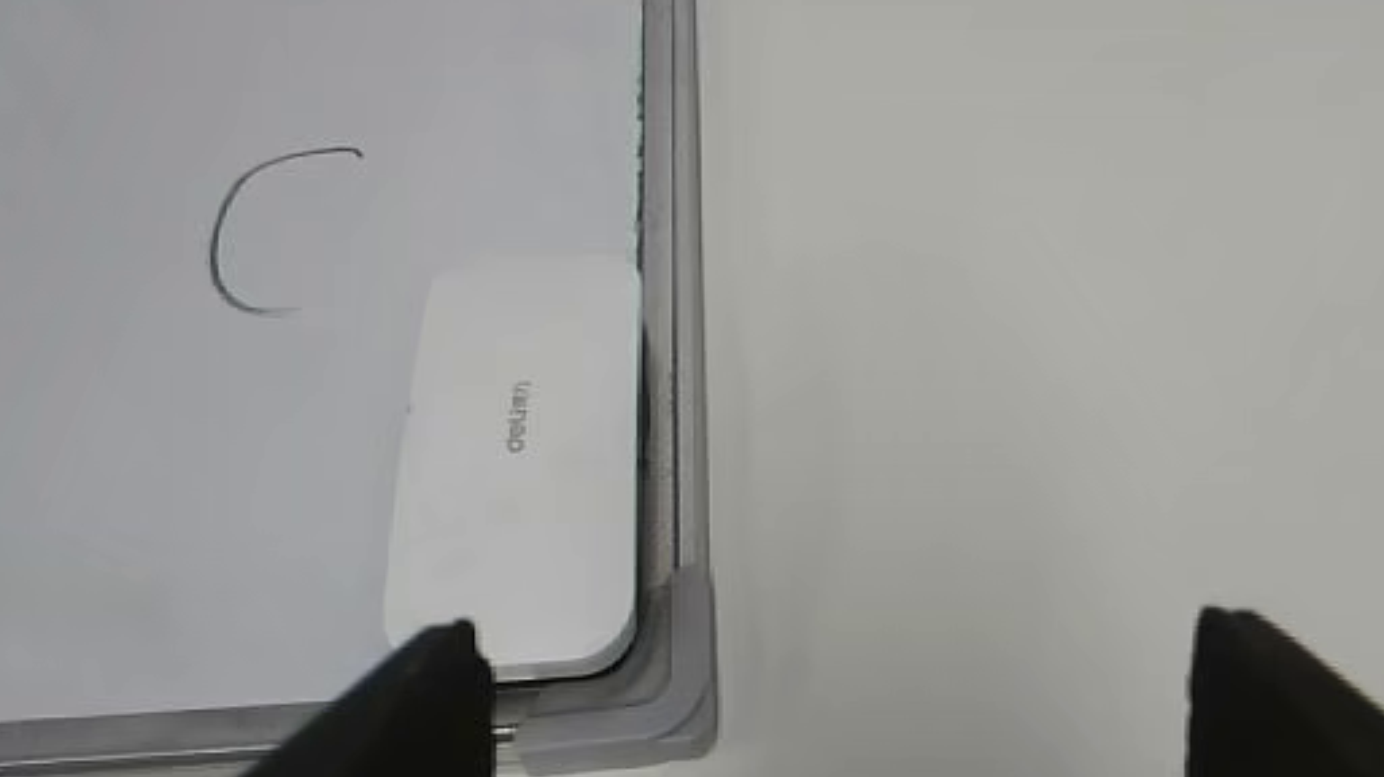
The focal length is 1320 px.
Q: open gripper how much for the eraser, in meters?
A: 0.059
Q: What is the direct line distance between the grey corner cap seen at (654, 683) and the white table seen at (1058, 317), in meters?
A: 0.172
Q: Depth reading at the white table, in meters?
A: 0.411
